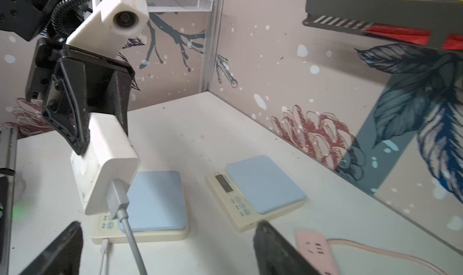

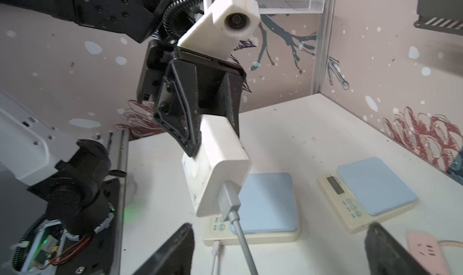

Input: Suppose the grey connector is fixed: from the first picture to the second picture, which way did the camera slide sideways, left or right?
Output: Left.
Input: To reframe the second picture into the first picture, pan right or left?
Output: Right.
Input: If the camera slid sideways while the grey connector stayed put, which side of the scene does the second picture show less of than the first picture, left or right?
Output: Right.
